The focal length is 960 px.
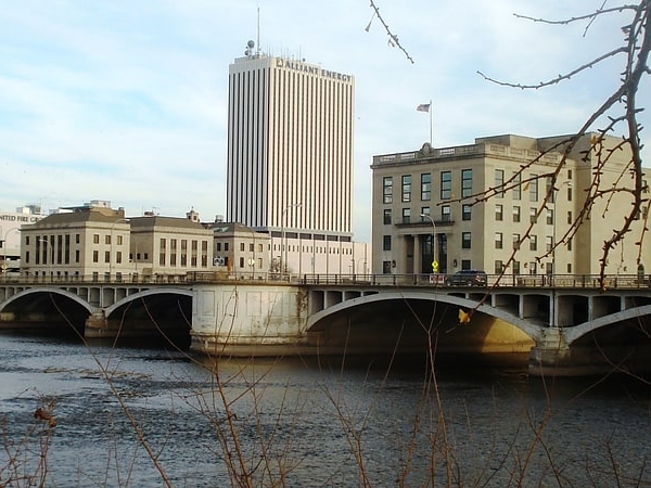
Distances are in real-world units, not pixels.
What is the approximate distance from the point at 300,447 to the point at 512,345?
48851 mm

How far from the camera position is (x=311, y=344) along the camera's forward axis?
2758 inches

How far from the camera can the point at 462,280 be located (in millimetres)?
64241

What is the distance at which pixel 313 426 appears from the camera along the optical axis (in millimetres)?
37779

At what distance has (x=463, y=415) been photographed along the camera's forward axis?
1622 inches

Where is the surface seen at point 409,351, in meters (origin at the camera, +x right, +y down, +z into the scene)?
(6.63, 8.52, 75.54)

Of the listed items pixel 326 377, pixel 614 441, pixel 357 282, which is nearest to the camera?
pixel 614 441

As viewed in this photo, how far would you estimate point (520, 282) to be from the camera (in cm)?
6123

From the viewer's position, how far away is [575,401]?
4648cm

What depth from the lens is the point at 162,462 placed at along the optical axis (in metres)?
30.5

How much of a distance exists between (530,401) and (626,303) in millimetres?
11080

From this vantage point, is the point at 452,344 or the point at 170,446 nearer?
the point at 170,446

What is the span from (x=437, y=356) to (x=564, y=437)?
35.3 m

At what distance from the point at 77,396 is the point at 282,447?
56.1 ft

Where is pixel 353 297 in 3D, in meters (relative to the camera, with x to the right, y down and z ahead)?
(2.10, 4.08, 72.64)

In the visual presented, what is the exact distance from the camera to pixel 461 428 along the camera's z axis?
3694cm

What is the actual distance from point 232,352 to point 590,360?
24.1 metres

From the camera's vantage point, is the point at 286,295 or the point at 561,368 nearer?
the point at 561,368

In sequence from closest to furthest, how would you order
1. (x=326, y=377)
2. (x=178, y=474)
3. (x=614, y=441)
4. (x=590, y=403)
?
(x=178, y=474) < (x=614, y=441) < (x=590, y=403) < (x=326, y=377)

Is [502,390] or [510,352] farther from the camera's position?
[510,352]

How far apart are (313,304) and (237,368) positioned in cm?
1336

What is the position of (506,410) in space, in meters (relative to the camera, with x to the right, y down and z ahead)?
(8.28, 7.64, 43.92)

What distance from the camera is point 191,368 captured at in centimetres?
6017
